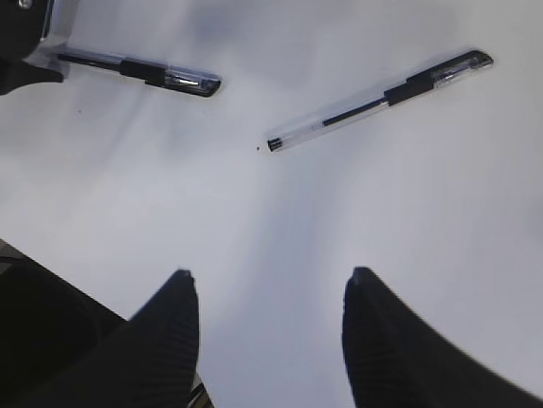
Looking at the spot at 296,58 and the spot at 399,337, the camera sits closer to the spot at 399,337.
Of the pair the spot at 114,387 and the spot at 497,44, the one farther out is the spot at 497,44.
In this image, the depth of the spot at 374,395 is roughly 94 mm.
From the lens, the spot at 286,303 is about 331 mm away.
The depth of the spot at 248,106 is 314 mm.
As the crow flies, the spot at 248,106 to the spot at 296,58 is 45 mm.
